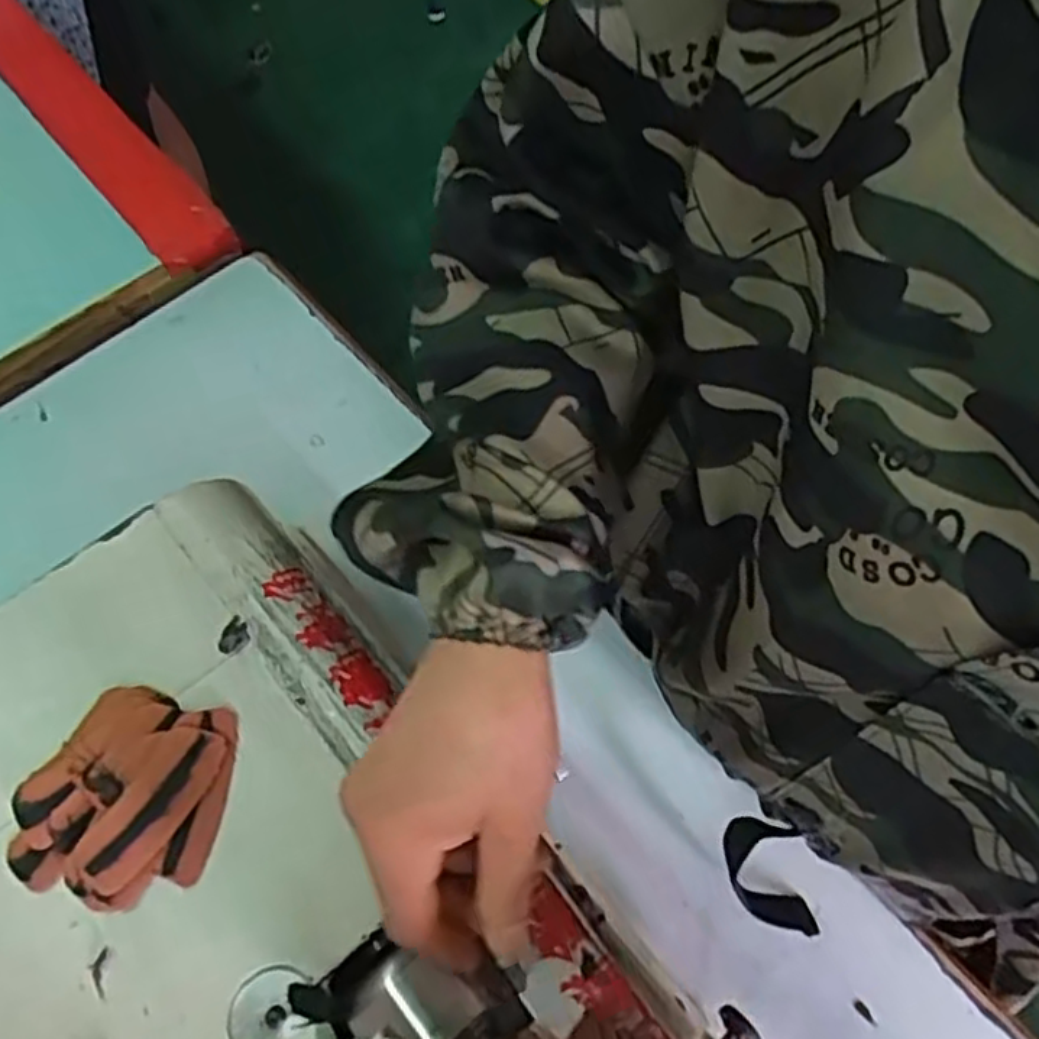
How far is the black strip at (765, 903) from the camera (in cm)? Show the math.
Opposite edges: (754, 817), (780, 928)
Actual size ~ 6.2 cm
Apparent size = sqrt((780 - 754)**2 + (928 - 817)**2) = 114 px
Focal length ~ 890 px
Depth = focal length * actual size / apparent size = 890 * 6.2 / 114 = 48.4 cm
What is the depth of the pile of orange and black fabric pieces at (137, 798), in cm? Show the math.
Opposite edges: (11, 801), (227, 801)
Actual size ~ 9.1 cm
Apparent size = 227 - 11 = 216 px
Depth = focal length * actual size / apparent size = 890 * 9.1 / 216 = 37.5 cm
